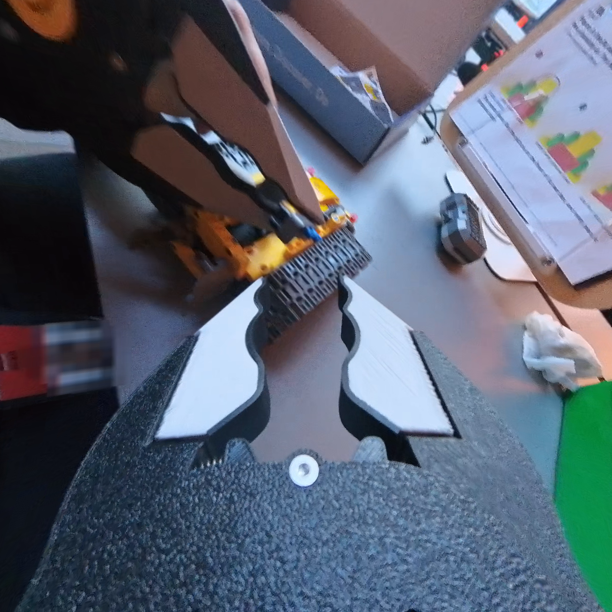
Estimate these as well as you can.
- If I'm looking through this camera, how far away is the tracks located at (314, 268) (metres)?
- 0.189 metres
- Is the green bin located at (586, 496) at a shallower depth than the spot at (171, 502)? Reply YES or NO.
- NO
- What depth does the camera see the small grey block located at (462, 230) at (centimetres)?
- 32.5 centimetres
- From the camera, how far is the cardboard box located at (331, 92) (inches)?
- 12.6 inches
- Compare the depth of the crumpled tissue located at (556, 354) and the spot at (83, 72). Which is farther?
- the crumpled tissue located at (556, 354)
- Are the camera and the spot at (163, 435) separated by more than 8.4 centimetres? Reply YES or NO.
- NO
